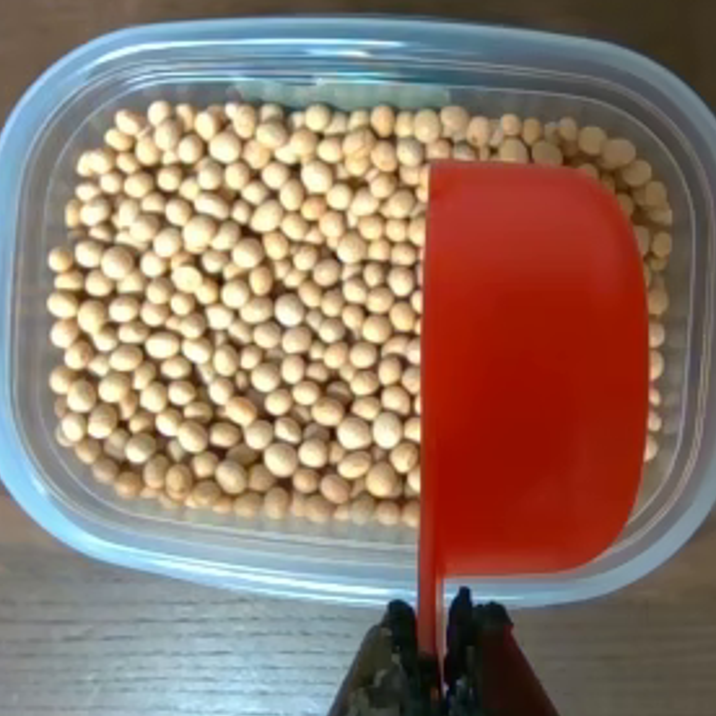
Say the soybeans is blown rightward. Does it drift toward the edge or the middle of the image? The middle.
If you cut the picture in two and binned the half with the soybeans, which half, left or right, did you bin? Left.
